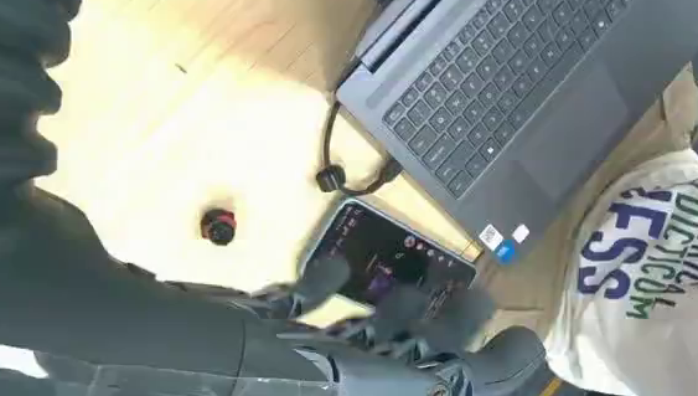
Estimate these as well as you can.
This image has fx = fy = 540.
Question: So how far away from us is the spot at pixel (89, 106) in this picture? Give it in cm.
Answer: roughly 34.5 cm

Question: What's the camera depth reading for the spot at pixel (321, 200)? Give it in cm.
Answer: roughly 42.4 cm

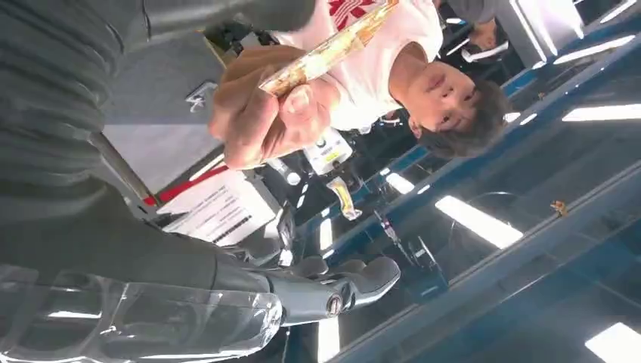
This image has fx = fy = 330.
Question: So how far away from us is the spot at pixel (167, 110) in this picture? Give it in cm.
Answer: roughly 324.7 cm

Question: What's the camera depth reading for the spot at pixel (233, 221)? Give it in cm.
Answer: roughly 600.1 cm

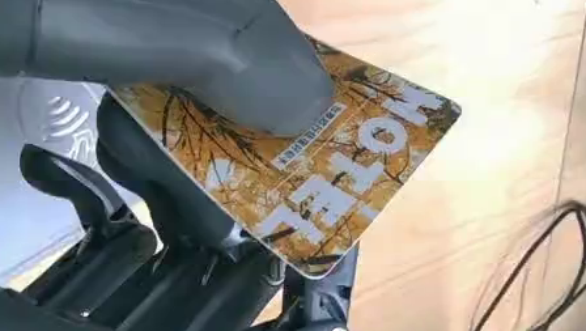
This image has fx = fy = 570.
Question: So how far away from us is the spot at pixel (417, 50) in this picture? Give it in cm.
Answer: roughly 31.6 cm

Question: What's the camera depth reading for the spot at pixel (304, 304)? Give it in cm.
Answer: roughly 12.7 cm

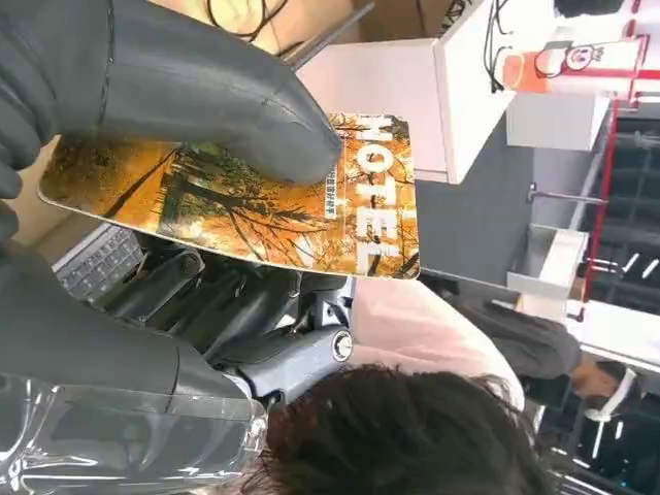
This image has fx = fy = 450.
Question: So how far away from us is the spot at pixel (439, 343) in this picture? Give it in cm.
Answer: roughly 56.3 cm

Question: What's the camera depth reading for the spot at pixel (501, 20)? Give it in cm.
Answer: roughly 64.7 cm

